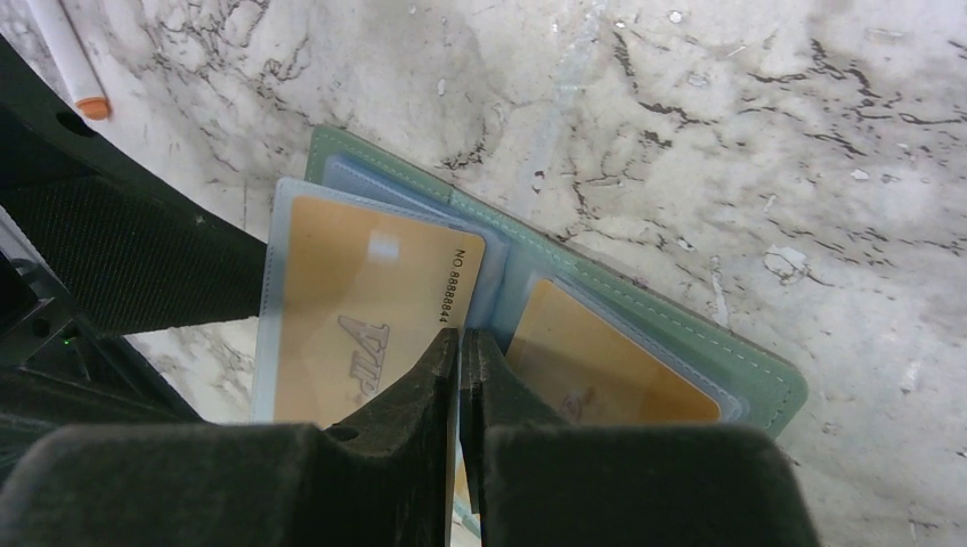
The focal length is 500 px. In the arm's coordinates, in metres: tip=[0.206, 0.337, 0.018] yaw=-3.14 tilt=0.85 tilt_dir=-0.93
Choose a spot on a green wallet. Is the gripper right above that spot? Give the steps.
Green wallet: at (354, 168)
Spot straight below the gripper: (476, 331)
Offset right in the image ~ -0.048 m
Offset up in the image ~ 0.050 m
Image right, in the arm's axes = (cos(yaw), sin(yaw)) = (cos(-3.14), sin(-3.14)) = (-1.000, -0.002)
Image up, in the arm's axes = (-sin(yaw), cos(yaw)) = (0.002, -1.000)
Move = offset right * image right + offset up * image up = -0.048 * (-1.000, -0.002) + 0.050 * (0.002, -1.000) = (0.048, -0.050) m
Goal = tip + move = (0.206, 0.337) + (0.048, -0.050) = (0.254, 0.287) m
Length of the move = sqrt(0.048**2 + (-0.050)**2) = 0.069 m
Lined up (within 0.02 m)? 0.069 >= 0.02, so no
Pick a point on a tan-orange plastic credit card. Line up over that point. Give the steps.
Tan-orange plastic credit card: at (381, 267)
Spot straight below the gripper: (476, 331)
Offset right in the image ~ -0.020 m
Offset up in the image ~ 0.022 m
Image right, in the arm's axes = (cos(yaw), sin(yaw)) = (cos(-3.14), sin(-3.14)) = (-1.000, -0.002)
Image up, in the arm's axes = (-sin(yaw), cos(yaw)) = (0.002, -1.000)
Move = offset right * image right + offset up * image up = -0.020 * (-1.000, -0.002) + 0.022 * (0.002, -1.000) = (0.020, -0.022) m
Goal = tip + move = (0.206, 0.337) + (0.020, -0.022) = (0.226, 0.315) m
Length of the move = sqrt(0.020**2 + (-0.022)**2) = 0.030 m
Lined up before the move (within 0.02 m)? 0.030 >= 0.02, so no
